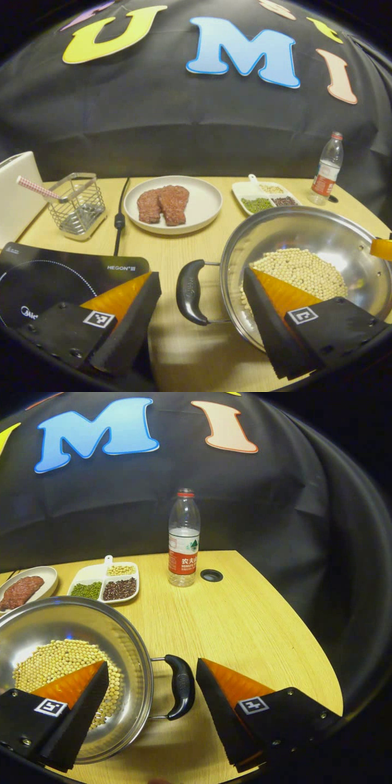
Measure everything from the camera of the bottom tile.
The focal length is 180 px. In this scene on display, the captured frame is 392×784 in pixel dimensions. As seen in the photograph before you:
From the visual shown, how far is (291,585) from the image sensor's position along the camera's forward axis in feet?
2.011

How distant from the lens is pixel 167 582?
38.4 centimetres

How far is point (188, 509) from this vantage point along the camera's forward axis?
11.28 inches

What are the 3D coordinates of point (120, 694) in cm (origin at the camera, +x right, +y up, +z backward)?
(-7.7, -13.8, -15.0)

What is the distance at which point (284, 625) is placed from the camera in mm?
299

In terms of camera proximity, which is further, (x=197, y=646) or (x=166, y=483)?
(x=166, y=483)

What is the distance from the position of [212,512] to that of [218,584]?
9.54 inches

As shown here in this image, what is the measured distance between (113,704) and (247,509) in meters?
0.590

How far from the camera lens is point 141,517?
1.356 ft

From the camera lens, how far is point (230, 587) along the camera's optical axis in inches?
15.29

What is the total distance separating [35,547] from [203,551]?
0.530 metres

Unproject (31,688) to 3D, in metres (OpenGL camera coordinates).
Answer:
(-0.203, -0.157, -0.113)

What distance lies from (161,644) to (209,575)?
0.237 metres

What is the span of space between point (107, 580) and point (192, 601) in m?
0.194

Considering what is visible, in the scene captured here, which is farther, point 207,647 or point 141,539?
point 141,539

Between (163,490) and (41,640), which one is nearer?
(41,640)

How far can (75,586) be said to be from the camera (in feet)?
1.051

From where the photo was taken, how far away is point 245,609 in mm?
331

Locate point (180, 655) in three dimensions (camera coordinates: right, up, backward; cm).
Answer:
(-1.8, -10.8, -23.2)

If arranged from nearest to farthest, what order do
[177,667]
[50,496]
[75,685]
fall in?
[75,685]
[177,667]
[50,496]

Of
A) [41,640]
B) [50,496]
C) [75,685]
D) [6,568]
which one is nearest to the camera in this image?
[75,685]

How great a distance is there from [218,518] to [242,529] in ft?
0.287

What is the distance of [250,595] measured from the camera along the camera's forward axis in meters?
0.369
